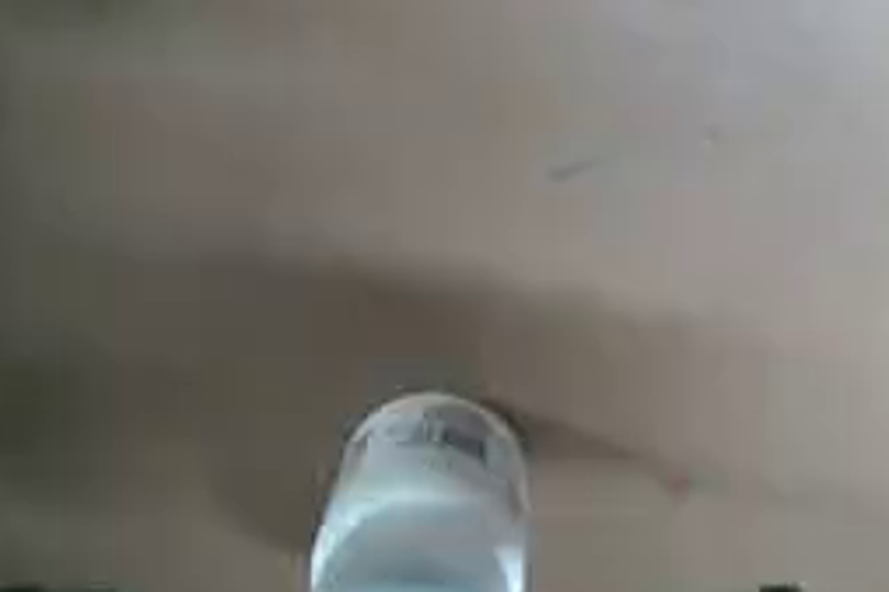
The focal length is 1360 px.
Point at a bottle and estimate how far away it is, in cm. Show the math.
Position in the image: (421, 537)
Edge pixels: (312, 557), (524, 577)
Apparent span = sqrt((524 - 312)^2 + (577 - 557)^2) = 213 px
Physical span ≈ 3.1 cm
Depth = focal length * physical span / apparent span = 1360 * 3.1 / 213 = 19.8 cm
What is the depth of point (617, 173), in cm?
23.0
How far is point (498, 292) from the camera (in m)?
0.237
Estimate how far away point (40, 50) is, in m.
0.229
